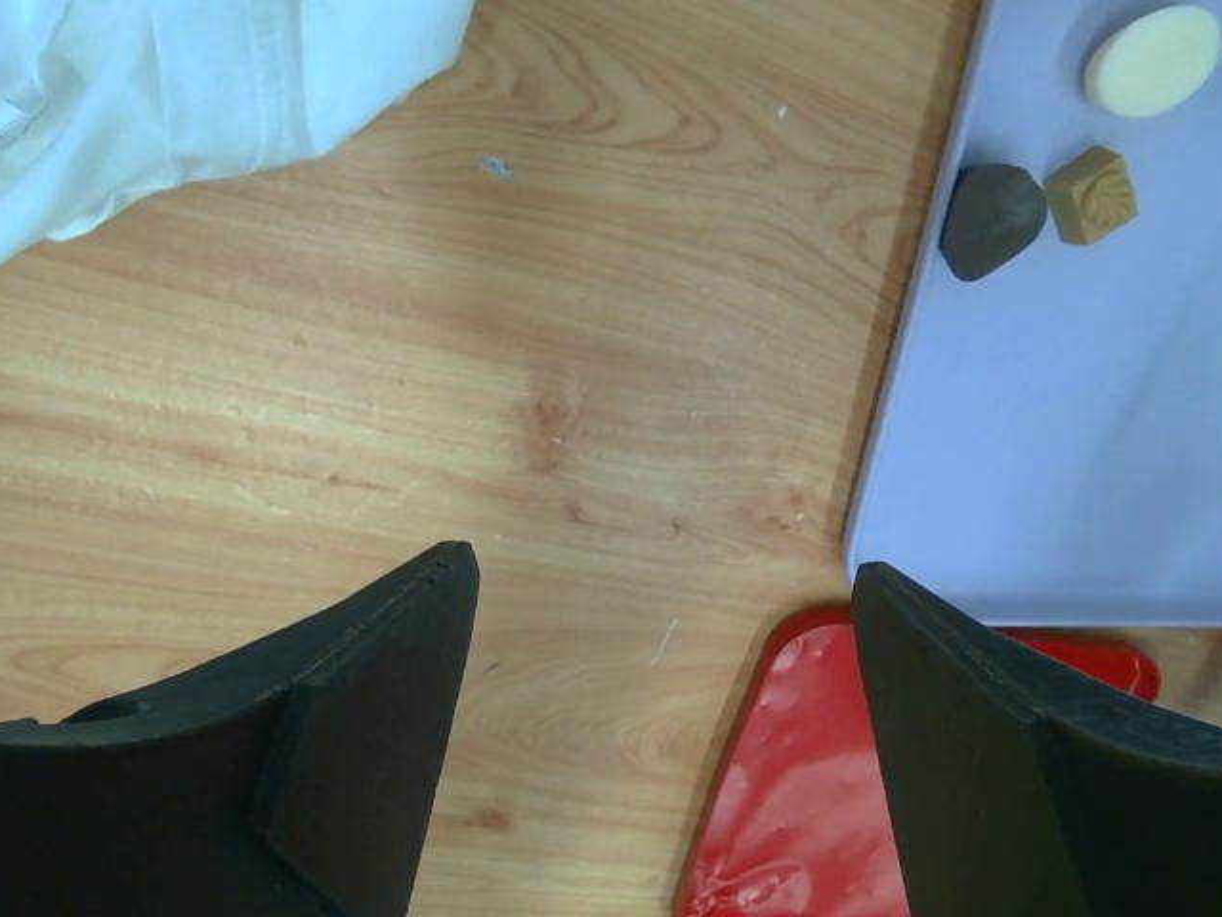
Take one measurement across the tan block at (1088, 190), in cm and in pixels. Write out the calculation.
Actual span ≈ 2.5 cm
Opposite edges: (1078, 158), (1104, 236)
Apparent span = sqrt((1104 - 1078)^2 + (236 - 158)^2) = 82 px
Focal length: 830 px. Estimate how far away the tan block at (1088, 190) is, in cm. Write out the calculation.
Depth = focal length * actual span / apparent span = 830 * 2.5 / 82 = 25.3 cm
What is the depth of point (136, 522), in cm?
25.0
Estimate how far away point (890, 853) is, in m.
0.382
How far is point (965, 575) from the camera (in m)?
0.320
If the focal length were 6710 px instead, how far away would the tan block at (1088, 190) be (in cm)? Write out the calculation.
Depth = focal length * actual span / apparent span = 6710 * 2.5 / 82 = 204.6 cm
